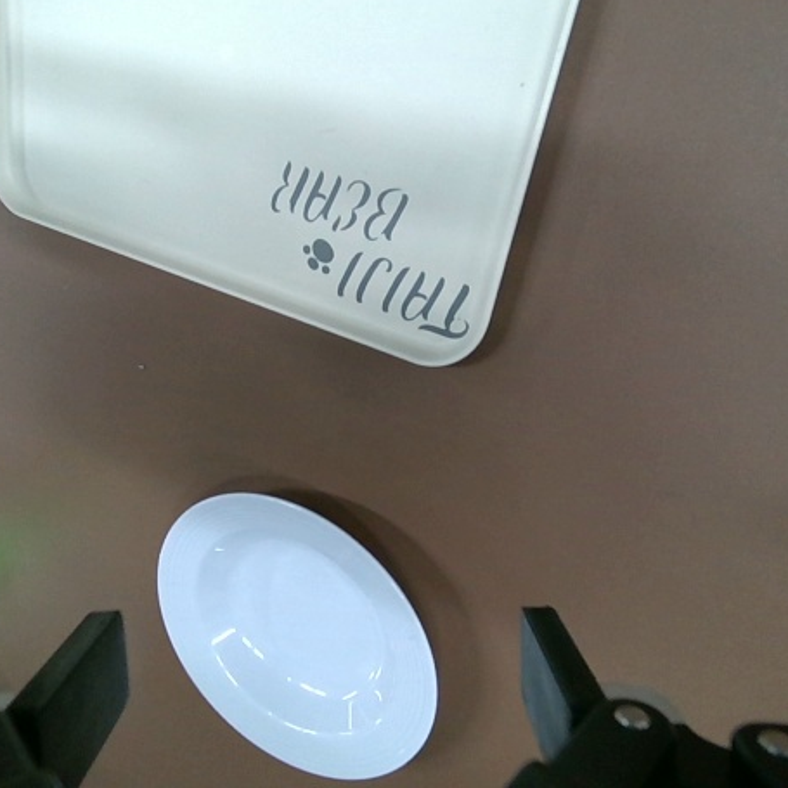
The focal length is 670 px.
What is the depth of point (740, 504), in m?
0.324
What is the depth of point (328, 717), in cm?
47.0
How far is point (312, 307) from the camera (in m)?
0.399
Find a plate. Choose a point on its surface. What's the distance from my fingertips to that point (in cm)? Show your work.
Where the fingertips would meet: at (325, 619), depth ≈ 16.4 cm
Plate: at (297, 652), depth ≈ 47.8 cm
Forward = object depth - fingertip depth = 47.8 - 16.4 = 31.4 cm
Right of the fingertips ≈ -4.1 cm
Down from the fingertips ≈ 13.8 cm
Total distance = √(forward² + right² + down²) = √(31.4² + (-4.1)² + 13.8²) = 34.5 cm
